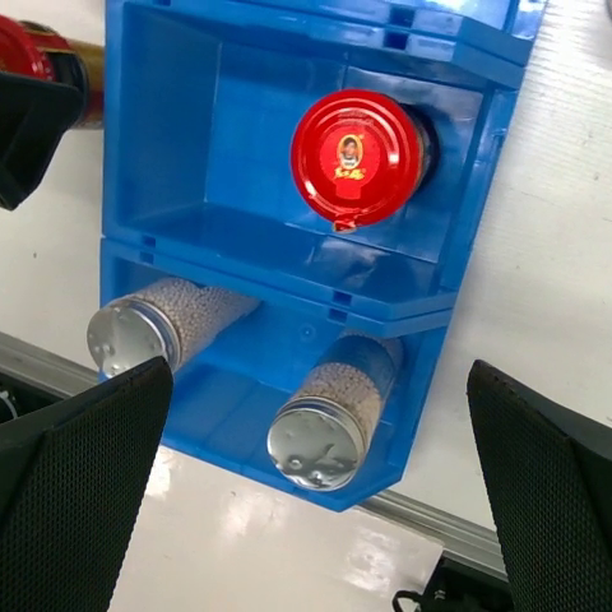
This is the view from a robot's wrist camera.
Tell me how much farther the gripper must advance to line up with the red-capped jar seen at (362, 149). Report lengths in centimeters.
Estimated 13.2cm.
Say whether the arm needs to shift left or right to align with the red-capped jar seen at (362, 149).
Pretty sure it's right.
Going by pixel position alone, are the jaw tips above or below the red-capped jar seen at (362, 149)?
In the camera image, the jaw tips are below the red-capped jar seen at (362, 149).
